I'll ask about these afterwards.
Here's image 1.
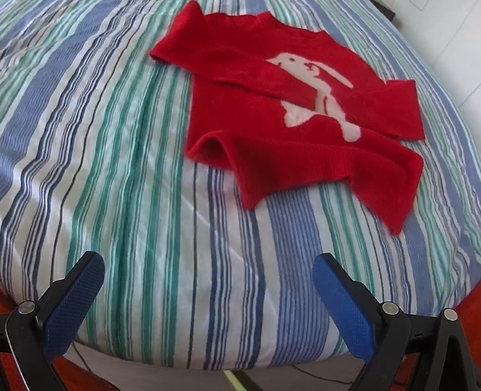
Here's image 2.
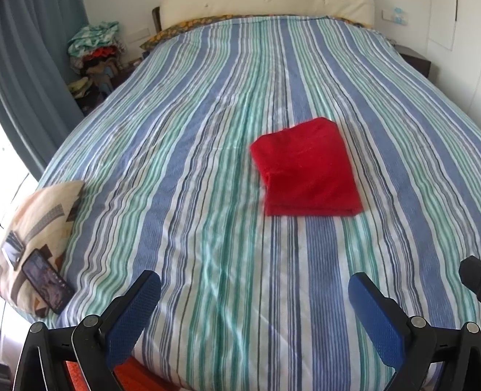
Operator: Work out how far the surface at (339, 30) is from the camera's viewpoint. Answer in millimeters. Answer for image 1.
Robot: 524 mm
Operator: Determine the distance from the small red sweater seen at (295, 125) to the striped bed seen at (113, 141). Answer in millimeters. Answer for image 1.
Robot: 224 mm
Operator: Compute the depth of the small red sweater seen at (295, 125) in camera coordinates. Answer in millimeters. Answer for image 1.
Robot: 311 mm
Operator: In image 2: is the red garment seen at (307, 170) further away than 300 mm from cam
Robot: yes
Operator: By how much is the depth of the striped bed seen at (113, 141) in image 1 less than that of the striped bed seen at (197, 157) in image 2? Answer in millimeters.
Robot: 288 mm
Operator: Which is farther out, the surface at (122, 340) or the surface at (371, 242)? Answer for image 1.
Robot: the surface at (371, 242)
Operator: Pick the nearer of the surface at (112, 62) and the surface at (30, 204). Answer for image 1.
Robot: the surface at (30, 204)
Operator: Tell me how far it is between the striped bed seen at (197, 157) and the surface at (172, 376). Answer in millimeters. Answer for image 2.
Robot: 455 mm
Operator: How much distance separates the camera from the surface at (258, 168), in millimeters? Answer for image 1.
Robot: 255 mm
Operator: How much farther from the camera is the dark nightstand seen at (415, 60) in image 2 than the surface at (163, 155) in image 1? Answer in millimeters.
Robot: 774 mm
